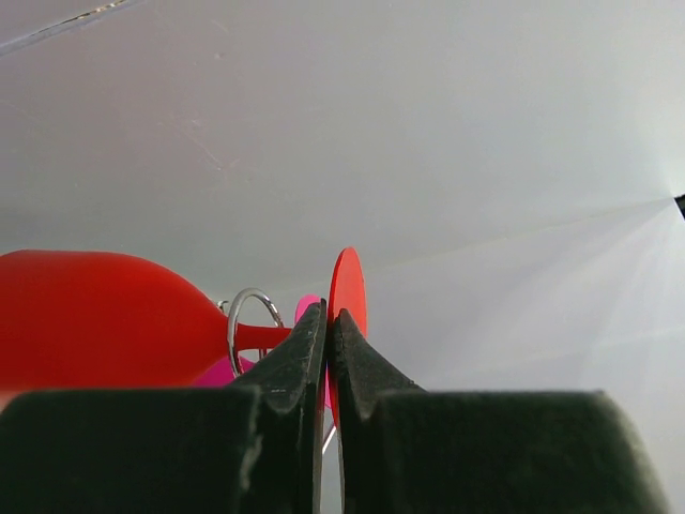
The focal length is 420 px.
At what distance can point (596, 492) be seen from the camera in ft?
0.10

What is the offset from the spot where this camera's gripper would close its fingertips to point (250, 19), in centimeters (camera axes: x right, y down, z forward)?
(-3.8, -13.4, 5.0)

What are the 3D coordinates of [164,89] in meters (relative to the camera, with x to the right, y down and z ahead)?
(-0.094, -0.094, 0.230)

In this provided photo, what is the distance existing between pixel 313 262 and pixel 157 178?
0.44m

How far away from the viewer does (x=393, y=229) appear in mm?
649

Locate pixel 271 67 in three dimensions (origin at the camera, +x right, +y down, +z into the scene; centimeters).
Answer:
(-3.6, -10.8, 23.5)

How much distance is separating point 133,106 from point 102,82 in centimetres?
2.4

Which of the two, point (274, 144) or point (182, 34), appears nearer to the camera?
point (182, 34)

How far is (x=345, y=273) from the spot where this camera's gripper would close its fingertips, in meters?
0.02

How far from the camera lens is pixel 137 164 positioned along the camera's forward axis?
0.968 ft

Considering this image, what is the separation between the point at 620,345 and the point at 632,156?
0.41 m

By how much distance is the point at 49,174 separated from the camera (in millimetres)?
275

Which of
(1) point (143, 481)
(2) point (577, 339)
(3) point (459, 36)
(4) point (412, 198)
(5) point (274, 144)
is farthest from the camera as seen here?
(2) point (577, 339)

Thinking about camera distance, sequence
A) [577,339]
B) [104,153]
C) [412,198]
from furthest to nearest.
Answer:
[577,339]
[412,198]
[104,153]

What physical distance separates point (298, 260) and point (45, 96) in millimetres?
504

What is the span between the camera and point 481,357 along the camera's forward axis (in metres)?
0.83

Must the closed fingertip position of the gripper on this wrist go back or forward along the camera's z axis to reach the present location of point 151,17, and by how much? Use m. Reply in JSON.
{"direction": "forward", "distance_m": 0.034}

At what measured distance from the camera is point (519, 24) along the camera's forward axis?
0.25 metres

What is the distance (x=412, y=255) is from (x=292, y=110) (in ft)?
2.04

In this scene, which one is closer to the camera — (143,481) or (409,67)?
(143,481)

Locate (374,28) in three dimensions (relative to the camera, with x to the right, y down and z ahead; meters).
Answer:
(0.021, -0.125, 0.226)

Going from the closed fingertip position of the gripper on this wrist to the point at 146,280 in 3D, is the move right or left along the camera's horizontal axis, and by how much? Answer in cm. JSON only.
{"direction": "left", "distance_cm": 7.8}

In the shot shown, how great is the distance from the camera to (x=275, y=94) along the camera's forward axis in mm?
260

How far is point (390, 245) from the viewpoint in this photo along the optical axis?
74.1cm

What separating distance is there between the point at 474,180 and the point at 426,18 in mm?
305

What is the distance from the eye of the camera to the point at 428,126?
351 mm

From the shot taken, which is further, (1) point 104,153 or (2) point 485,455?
(1) point 104,153
